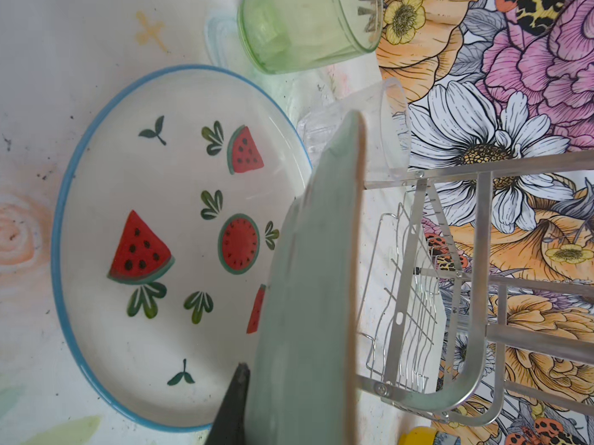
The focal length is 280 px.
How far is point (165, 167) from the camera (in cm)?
16.2
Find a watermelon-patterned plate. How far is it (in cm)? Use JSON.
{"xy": [188, 173], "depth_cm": 17.4}
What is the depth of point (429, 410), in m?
0.221
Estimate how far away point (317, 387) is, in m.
0.057
